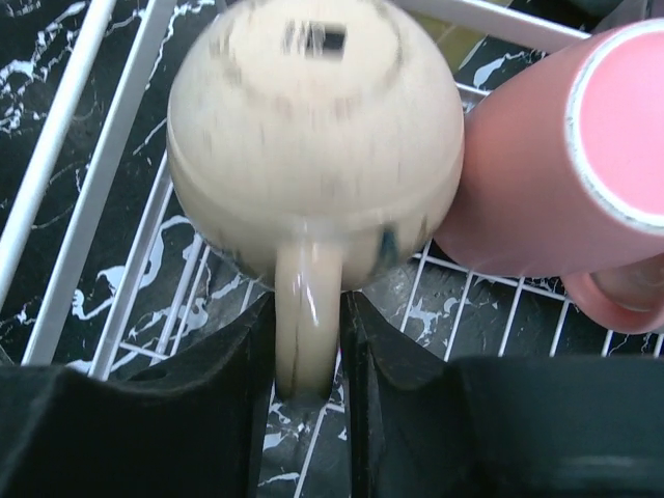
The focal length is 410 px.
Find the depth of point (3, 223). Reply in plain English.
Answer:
Point (3, 223) has a depth from the camera of 9.5 inches.
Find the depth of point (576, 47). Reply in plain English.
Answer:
Point (576, 47) has a depth from the camera of 4.6 inches.
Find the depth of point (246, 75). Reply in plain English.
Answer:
Point (246, 75) has a depth from the camera of 4.0 inches.
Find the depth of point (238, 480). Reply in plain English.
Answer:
Point (238, 480) has a depth from the camera of 3.3 inches.
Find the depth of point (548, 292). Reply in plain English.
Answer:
Point (548, 292) has a depth from the camera of 9.8 inches.
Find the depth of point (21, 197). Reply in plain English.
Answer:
Point (21, 197) has a depth from the camera of 4.0 inches.
